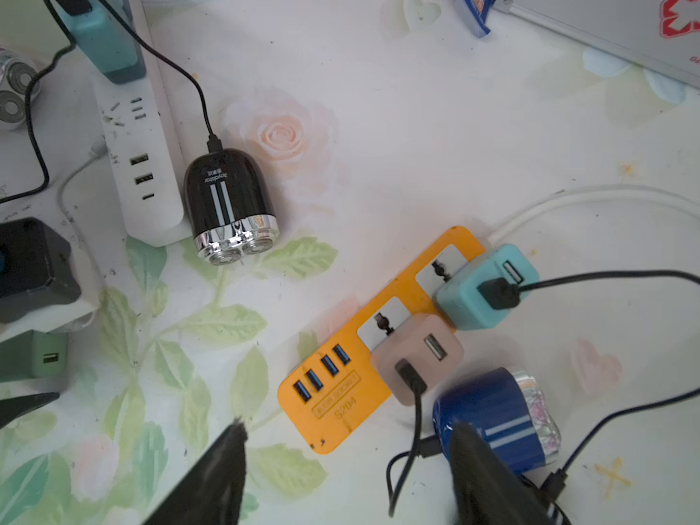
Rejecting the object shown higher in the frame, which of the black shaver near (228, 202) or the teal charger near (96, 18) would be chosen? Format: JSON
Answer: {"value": "the black shaver"}
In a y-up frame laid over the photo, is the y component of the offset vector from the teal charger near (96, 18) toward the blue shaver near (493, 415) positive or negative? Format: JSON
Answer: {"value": "negative"}
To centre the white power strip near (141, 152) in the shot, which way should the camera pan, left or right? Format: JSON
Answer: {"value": "left"}
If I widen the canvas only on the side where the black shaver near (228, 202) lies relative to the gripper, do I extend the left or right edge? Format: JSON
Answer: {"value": "left"}
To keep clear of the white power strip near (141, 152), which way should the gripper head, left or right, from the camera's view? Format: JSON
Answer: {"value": "right"}
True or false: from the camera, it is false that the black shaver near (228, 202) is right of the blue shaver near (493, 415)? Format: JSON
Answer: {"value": "true"}
